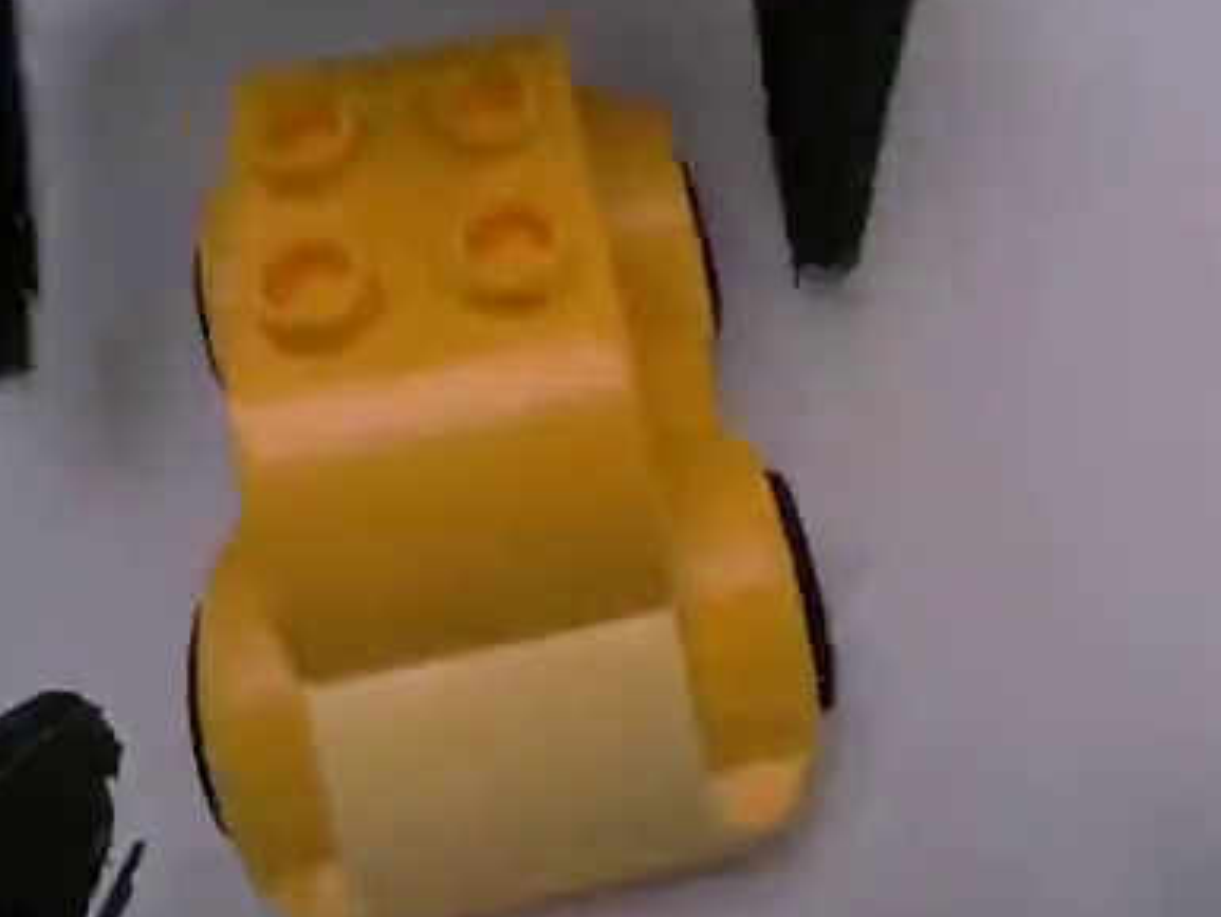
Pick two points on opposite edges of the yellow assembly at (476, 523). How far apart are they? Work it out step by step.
Actual size ≈ 8.3 cm
Endpoints: (384, 58), (551, 895)
Apparent size = √((551 - 384)² + (895 - 58)²) = 853 px
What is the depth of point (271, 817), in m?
0.11
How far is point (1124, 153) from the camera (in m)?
0.19
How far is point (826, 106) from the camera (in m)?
0.15
